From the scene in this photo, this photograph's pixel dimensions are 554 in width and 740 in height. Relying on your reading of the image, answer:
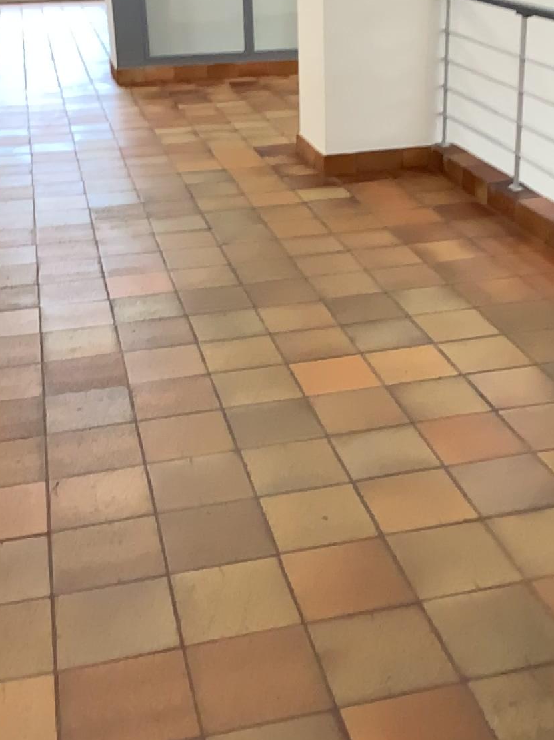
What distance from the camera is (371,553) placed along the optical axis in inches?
98.0

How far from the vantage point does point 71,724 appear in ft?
6.73

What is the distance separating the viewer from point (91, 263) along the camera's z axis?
4.37m

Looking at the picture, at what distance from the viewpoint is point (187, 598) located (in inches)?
93.4

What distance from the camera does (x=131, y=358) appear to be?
139 inches

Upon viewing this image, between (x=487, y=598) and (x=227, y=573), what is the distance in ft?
1.90

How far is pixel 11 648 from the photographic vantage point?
225 centimetres

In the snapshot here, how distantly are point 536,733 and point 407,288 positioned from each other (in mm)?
2238

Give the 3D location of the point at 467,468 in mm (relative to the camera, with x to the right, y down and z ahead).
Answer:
(500, 258, 2811)

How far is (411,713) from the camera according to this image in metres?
2.03

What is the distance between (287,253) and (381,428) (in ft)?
5.03

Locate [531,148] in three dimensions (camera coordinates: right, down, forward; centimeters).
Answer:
(110, -95, 447)

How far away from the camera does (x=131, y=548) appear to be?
2550 mm

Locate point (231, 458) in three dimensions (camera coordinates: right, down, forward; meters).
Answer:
(-0.12, 0.24, 2.91)

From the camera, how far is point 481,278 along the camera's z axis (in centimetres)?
406
